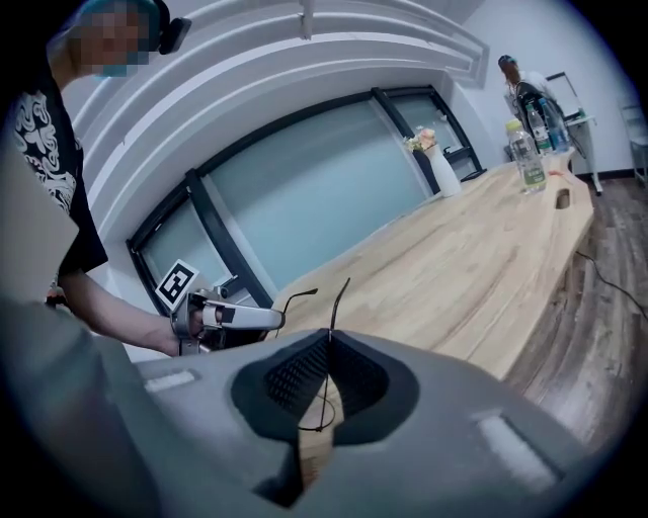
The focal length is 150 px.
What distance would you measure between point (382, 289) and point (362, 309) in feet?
0.160

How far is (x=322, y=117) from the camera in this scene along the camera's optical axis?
951 millimetres

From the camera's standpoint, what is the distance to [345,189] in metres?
1.033

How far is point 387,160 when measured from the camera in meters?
1.064

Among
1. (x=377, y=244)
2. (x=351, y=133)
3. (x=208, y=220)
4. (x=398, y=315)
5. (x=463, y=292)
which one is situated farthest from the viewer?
(x=351, y=133)

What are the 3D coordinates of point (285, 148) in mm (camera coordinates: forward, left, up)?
(936, 304, 747)

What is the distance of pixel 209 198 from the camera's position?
860mm

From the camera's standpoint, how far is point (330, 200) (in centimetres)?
102.3

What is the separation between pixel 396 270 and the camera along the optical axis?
27.9cm

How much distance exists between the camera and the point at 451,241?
246mm

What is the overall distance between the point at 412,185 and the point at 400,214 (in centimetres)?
29.3

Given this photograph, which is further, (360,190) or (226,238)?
(360,190)

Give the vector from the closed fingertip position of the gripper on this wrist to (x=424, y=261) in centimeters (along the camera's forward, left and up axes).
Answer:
(13.9, -17.8, 3.9)

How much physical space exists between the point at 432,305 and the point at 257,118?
126.9cm

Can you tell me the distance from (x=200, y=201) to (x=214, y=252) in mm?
351

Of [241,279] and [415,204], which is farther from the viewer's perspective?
[415,204]

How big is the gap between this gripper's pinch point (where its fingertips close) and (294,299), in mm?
373

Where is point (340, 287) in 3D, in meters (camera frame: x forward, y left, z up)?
(0.356, -0.030, -0.081)

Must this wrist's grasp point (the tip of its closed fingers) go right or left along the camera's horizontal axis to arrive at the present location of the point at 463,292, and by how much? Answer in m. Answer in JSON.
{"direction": "right", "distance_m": 0.159}

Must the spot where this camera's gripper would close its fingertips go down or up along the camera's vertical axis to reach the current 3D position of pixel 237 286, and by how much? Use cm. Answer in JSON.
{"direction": "down", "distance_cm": 17.0}

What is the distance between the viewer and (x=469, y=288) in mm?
134

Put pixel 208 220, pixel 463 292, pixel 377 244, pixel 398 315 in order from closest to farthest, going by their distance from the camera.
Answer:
pixel 463 292 → pixel 398 315 → pixel 377 244 → pixel 208 220

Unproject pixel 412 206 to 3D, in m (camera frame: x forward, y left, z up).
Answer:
(1.133, -0.692, 0.384)

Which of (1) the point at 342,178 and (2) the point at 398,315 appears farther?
(1) the point at 342,178

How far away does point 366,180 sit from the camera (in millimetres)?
1051

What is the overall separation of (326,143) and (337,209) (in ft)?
1.691

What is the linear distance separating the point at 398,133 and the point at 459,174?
0.804 m
